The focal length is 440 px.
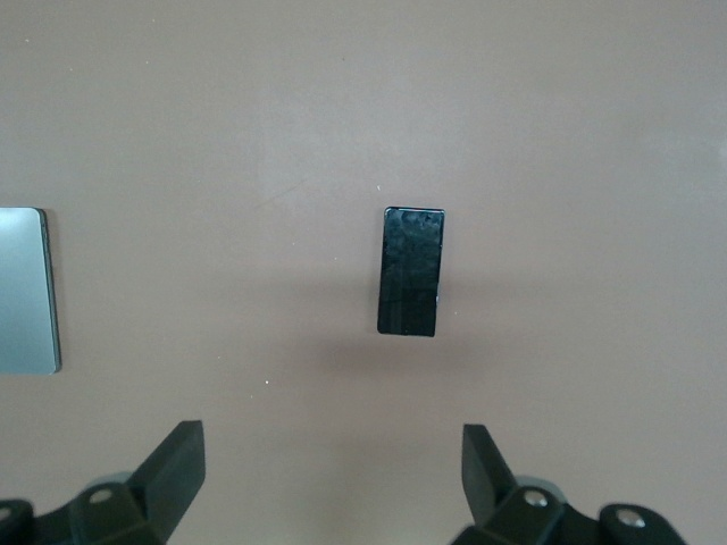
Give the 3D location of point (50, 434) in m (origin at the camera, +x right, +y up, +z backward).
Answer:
(-0.422, -0.214, -0.582)

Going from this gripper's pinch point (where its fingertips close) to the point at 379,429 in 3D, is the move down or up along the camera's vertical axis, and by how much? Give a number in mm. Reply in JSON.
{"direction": "down", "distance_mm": 144}

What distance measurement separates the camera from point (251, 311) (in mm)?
553

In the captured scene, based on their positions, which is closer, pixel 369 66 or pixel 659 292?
pixel 369 66

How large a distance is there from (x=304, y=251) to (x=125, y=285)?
0.23 metres

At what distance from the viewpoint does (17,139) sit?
0.52 m

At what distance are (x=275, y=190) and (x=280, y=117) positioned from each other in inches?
3.34

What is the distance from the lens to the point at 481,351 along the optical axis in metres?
0.56

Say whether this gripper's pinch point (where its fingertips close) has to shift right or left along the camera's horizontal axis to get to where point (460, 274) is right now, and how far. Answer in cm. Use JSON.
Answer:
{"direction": "right", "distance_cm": 12.7}

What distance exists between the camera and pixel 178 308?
55.3 cm

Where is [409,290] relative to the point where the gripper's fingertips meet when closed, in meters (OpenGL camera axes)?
(0.064, 0.040, -0.376)

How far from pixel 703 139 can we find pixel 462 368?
1.295ft

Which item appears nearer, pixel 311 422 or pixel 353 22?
pixel 353 22

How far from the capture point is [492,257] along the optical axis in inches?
21.20

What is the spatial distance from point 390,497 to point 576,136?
0.52 m

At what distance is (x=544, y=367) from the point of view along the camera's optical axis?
55.8 centimetres

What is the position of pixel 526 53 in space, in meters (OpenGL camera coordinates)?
(0.184, 0.254, -0.501)

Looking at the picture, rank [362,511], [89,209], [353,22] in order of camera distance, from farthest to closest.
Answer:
[362,511] > [89,209] > [353,22]

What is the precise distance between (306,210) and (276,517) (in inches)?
16.45

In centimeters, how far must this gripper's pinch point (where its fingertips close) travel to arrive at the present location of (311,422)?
43.7

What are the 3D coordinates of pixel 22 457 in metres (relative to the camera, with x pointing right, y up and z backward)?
(-0.463, -0.246, -0.587)

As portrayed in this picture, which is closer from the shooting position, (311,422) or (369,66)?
(369,66)

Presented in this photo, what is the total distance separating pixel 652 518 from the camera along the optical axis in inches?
3.72

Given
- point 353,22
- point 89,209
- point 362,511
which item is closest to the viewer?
point 353,22

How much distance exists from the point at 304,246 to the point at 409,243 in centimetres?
12.7

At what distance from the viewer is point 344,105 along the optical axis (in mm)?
513

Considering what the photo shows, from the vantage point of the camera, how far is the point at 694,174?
0.52m
